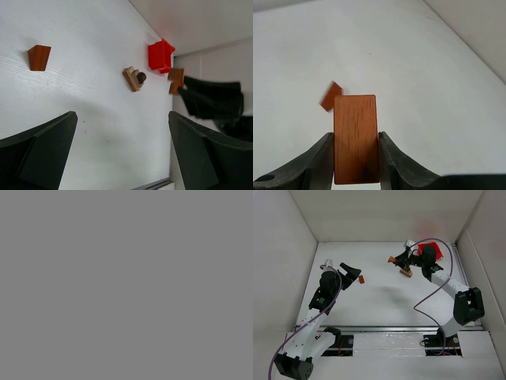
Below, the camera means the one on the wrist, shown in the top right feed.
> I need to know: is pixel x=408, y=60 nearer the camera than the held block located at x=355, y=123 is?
no
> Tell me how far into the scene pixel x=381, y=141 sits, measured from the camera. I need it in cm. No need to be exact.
12 cm
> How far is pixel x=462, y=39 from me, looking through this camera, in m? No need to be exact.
0.59 m
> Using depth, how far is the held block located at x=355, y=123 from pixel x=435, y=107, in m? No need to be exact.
0.33 m
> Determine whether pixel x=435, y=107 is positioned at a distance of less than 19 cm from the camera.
no
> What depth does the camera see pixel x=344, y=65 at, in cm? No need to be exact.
50 cm
